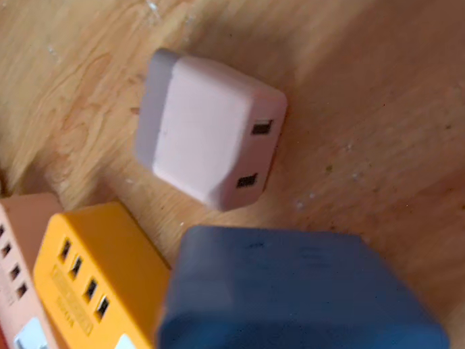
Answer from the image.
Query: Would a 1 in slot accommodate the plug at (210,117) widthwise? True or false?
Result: false
